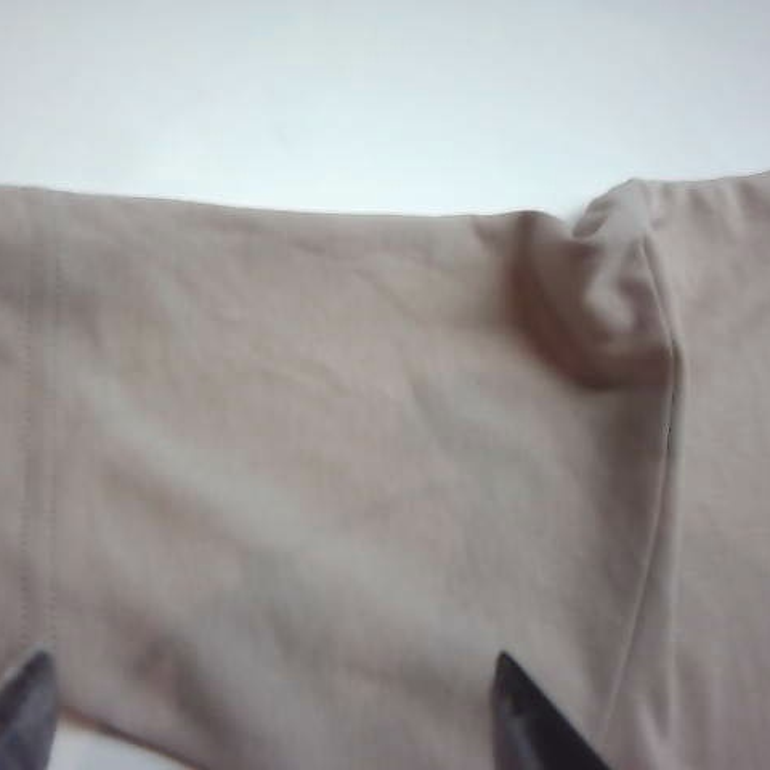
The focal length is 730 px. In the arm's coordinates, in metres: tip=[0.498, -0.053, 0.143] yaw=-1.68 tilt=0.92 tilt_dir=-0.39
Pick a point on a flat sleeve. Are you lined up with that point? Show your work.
Flat sleeve: pixel (276, 433)
Spot straight below the gripper: (162, 669)
Offset right in the picture ≈ 0.023 m
Offset up in the picture ≈ 0.062 m
Picture right, in the arm's axes = (cos(yaw), sin(yaw)) = (cos(-1.68), sin(-1.68)) = (-0.109, -0.994)
Picture up, in the arm's axes = (-sin(yaw), cos(yaw)) = (0.994, -0.109)
Move = offset right * picture right + offset up * picture up = 0.023 * (-0.109, -0.994) + 0.062 * (0.994, -0.109) = (0.059, -0.030) m
Target = tip + move = (0.498, -0.053) + (0.059, -0.030) = (0.557, -0.083) m
Length of the move = sqrt(0.059^2 + (-0.030)^2) = 0.066 m
Lined up (within 0.02 m)? 0.066 >= 0.02, so no
